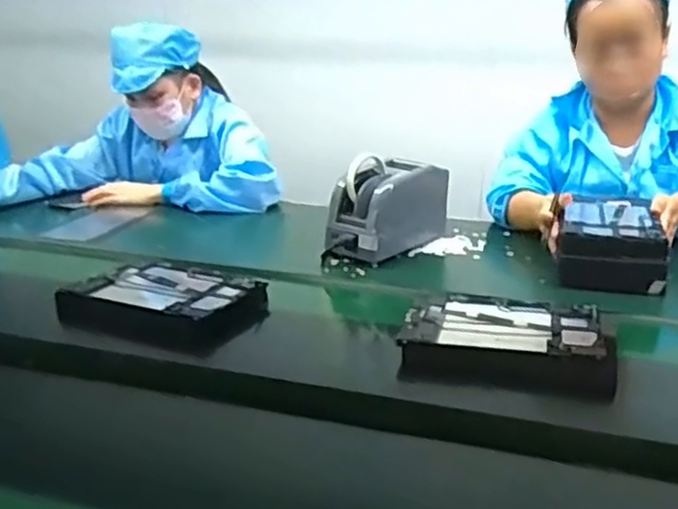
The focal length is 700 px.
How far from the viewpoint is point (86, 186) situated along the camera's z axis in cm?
161.6

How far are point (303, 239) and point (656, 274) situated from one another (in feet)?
2.472

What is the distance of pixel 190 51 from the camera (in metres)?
1.524

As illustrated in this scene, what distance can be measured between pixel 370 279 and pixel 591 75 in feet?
1.747

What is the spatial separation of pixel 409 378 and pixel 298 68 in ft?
4.655

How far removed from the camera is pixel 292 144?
87.23 inches

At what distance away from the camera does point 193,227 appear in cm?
146.9

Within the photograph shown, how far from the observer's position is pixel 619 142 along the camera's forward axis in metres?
1.187

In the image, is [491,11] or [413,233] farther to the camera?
[491,11]

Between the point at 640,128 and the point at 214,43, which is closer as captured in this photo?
the point at 640,128

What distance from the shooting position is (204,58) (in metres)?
1.945

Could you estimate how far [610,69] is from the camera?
1166 millimetres

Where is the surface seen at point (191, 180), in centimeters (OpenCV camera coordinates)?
(-28.4, -14.7, 143.0)

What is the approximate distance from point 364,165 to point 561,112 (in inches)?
16.09

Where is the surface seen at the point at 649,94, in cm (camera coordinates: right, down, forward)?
(54.3, -27.9, 117.1)

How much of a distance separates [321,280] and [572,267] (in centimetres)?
37.4

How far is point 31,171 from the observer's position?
1.564 metres

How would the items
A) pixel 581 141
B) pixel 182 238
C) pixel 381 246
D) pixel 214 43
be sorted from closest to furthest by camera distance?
pixel 381 246 < pixel 581 141 < pixel 182 238 < pixel 214 43

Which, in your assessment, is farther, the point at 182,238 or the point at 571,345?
the point at 182,238

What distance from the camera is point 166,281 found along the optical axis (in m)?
1.044

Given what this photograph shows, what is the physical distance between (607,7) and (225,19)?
1100mm

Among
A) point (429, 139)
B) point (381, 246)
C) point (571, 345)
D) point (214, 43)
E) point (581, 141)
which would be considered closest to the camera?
point (571, 345)

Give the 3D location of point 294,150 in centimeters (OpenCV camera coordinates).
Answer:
(-13.0, -32.5, 222.4)
